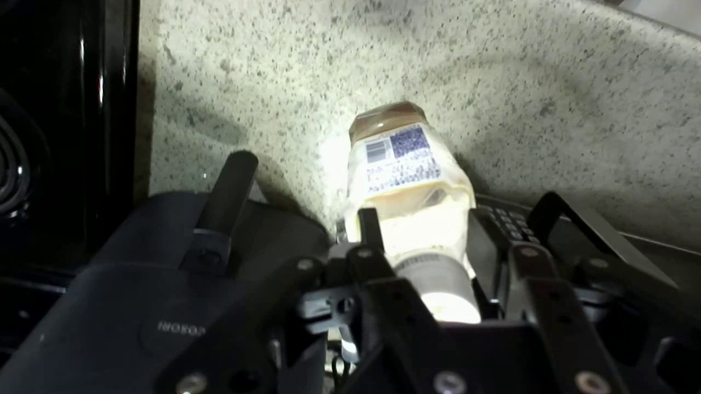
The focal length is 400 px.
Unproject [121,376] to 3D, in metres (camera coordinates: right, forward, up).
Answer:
(-0.153, 0.266, -0.118)

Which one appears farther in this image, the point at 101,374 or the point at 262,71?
the point at 262,71

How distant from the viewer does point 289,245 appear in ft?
1.443

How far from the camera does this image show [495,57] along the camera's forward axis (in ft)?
1.403

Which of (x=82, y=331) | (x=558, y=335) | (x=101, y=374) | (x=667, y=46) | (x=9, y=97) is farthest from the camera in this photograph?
(x=667, y=46)

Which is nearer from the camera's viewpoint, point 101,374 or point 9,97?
point 101,374

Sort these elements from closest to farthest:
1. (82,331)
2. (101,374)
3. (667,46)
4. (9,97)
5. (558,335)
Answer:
(558,335) < (101,374) < (82,331) < (9,97) < (667,46)

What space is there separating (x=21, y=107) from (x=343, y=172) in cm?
32.8

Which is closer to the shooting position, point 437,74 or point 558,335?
point 558,335

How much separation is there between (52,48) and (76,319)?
9.52 inches

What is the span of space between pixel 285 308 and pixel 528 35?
16.72 inches

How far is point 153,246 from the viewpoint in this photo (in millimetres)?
383

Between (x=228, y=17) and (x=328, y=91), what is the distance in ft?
0.402

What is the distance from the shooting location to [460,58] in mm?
427

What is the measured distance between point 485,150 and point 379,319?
1.390ft

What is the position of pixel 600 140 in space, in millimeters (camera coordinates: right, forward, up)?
(293, 476, 68)

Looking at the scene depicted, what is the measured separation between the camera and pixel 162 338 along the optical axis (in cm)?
29.8

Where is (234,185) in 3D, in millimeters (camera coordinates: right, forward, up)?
(-116, 393, 12)

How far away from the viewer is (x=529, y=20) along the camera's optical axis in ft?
1.350

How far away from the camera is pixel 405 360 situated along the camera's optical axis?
0.247 feet

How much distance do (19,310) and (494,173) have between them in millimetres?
599

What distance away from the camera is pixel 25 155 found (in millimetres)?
404

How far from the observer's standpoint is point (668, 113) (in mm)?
463
